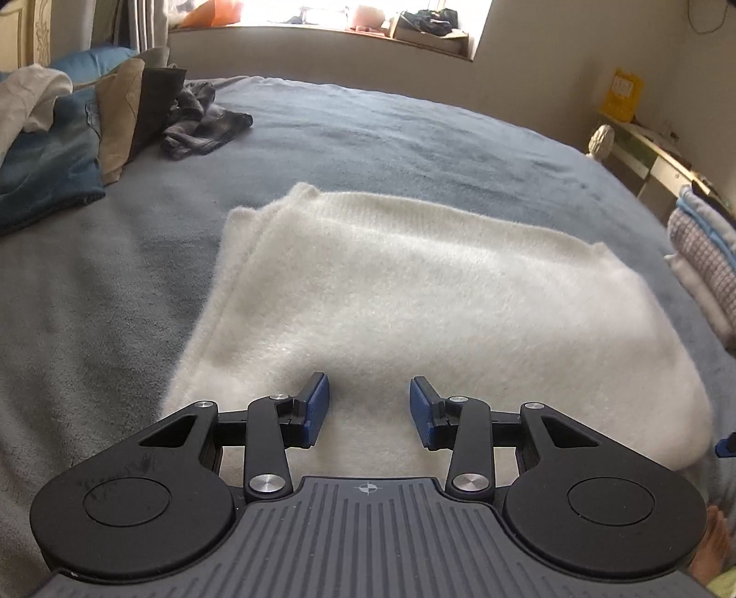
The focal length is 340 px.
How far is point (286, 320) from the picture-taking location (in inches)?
7.51

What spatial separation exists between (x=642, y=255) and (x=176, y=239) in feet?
2.213

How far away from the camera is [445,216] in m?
0.313

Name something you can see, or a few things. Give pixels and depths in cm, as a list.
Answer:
- folded white sweater (437, 295): 22.7 cm
- grey-blue bed (368, 138): 50.1 cm

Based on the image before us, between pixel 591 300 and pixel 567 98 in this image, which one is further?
pixel 567 98

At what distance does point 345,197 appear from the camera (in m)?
0.304

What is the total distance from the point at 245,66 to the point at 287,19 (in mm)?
690

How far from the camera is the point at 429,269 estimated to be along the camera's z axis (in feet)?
0.804

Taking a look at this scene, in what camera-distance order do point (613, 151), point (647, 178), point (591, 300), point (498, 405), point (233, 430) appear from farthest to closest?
point (613, 151)
point (647, 178)
point (591, 300)
point (498, 405)
point (233, 430)

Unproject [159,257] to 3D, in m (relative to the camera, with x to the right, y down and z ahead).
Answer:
(-0.175, -0.038, 0.249)

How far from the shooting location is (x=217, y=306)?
0.597 feet

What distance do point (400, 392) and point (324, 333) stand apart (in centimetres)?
5.3

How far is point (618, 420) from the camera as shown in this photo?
0.166 metres

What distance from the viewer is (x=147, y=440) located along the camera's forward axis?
0.230 feet

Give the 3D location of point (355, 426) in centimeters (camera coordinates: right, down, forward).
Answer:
(-0.7, 5.6, 15.0)

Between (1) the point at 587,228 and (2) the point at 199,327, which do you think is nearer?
(2) the point at 199,327

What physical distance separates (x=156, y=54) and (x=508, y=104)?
1.530m

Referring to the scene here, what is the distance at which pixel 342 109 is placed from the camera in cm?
60.9
